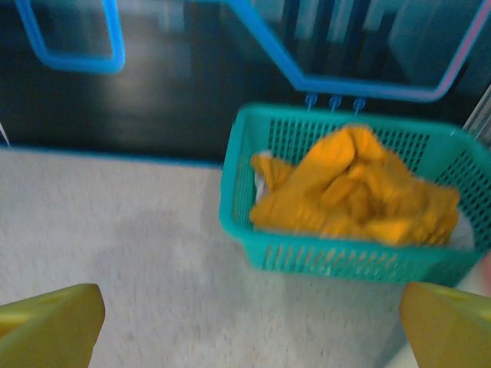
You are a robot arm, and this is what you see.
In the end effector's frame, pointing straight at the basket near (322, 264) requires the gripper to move down.
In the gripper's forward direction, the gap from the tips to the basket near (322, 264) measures 7.4in.
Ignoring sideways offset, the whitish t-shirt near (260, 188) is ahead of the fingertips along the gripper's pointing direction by 12.3in.
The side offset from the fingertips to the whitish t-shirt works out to 0.7in to the right.
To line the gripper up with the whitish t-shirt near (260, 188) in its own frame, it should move 0.7in to the right and 4.6in down.
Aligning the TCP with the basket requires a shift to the right.
